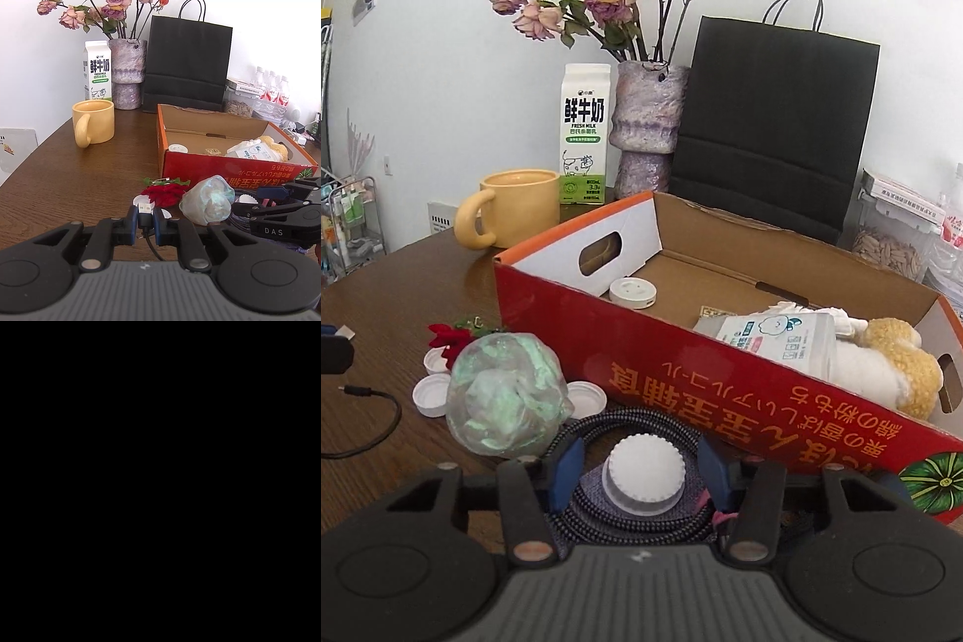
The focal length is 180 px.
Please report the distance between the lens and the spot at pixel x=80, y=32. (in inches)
21.0 inches
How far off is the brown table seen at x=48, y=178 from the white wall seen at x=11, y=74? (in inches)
30.1 inches
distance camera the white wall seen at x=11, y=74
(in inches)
23.6 inches
